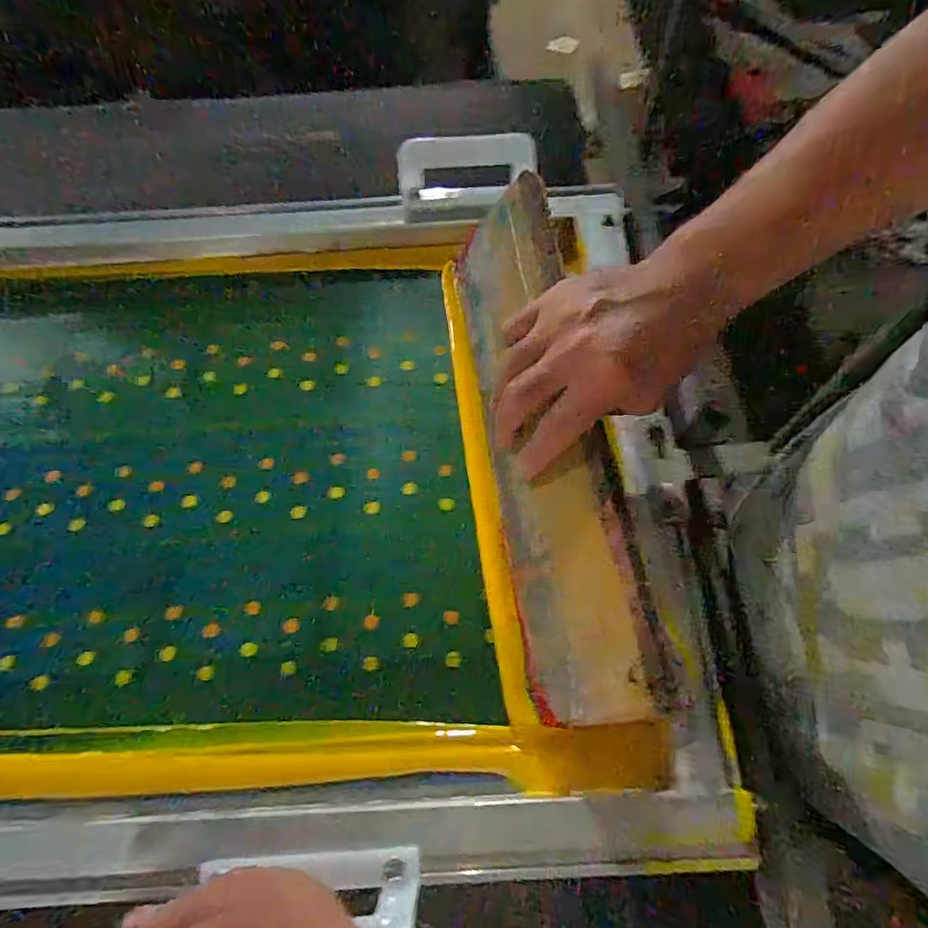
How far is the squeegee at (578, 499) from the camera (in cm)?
39.8
